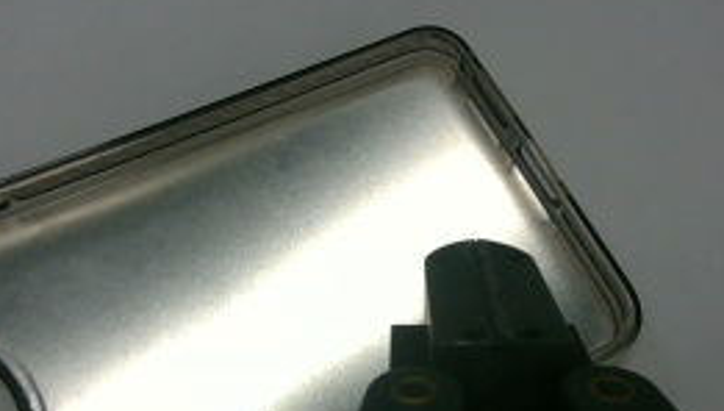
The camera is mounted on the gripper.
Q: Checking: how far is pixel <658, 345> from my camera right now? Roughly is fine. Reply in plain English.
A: From where the picture was taken, pixel <658, 345> is about 11 cm away.
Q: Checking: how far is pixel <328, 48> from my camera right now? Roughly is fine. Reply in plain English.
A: From where the picture was taken, pixel <328, 48> is about 15 cm away.
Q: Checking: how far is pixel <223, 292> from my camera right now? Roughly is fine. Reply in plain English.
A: From where the picture was taken, pixel <223, 292> is about 12 cm away.
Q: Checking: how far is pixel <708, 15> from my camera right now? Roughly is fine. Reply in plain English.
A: From where the picture was taken, pixel <708, 15> is about 15 cm away.
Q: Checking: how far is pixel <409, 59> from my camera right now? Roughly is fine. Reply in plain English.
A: From where the picture was taken, pixel <409, 59> is about 14 cm away.
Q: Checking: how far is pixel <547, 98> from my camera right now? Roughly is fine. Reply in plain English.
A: From where the picture was taken, pixel <547, 98> is about 14 cm away.
